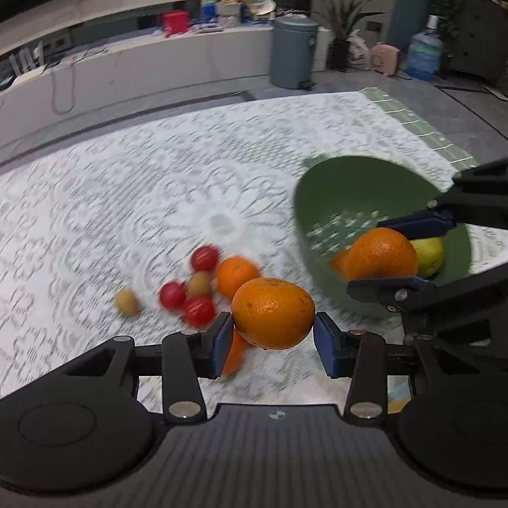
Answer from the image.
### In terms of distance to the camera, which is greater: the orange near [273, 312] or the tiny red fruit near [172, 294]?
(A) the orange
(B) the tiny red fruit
B

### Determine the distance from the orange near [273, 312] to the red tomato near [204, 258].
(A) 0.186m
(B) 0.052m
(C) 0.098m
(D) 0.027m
A

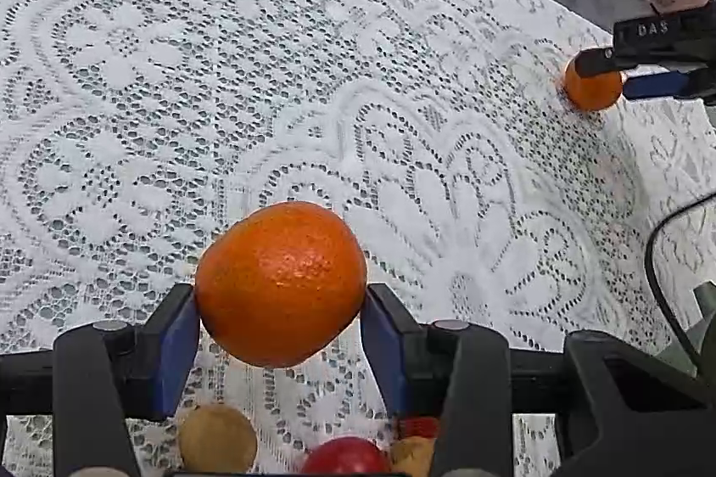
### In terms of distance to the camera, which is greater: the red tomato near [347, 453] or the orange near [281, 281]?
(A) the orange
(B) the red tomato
B

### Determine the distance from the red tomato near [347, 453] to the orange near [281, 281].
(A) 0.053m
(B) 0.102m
B

